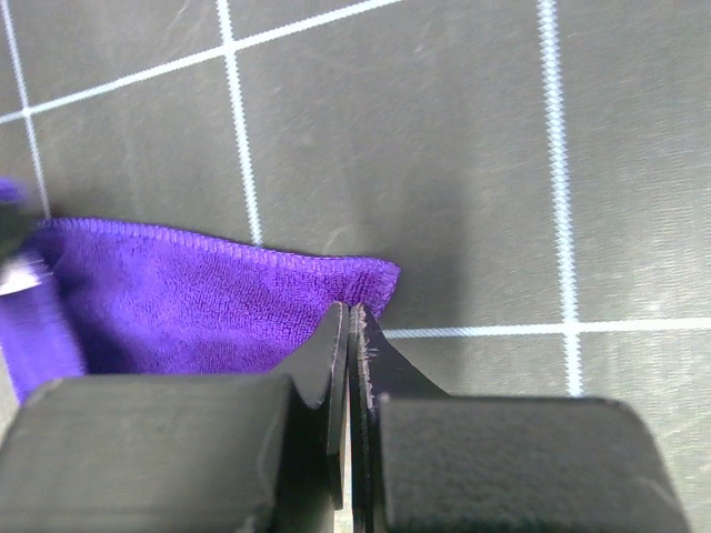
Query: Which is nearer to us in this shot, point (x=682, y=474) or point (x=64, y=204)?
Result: Point (x=682, y=474)
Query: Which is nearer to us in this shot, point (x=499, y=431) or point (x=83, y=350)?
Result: Point (x=499, y=431)
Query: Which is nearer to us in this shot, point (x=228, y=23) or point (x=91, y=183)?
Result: Point (x=228, y=23)
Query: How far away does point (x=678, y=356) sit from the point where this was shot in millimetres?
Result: 123 millimeters
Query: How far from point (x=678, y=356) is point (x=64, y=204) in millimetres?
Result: 240 millimeters
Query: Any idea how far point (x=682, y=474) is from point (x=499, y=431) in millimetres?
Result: 137 millimeters
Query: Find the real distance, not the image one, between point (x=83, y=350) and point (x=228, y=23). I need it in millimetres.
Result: 153 millimeters
